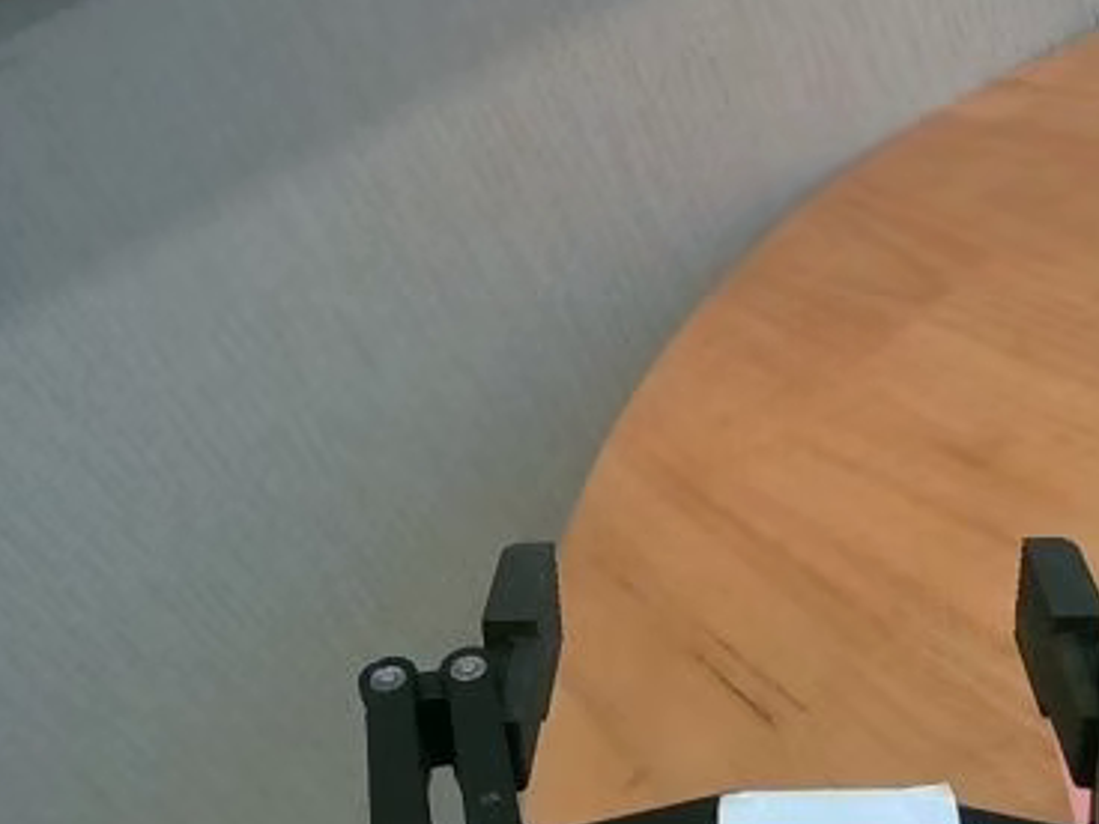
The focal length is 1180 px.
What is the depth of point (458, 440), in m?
0.54
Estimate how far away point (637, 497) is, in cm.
41.5
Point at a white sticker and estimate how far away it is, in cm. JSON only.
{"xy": [843, 816], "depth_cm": 10.6}
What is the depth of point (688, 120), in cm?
52.5
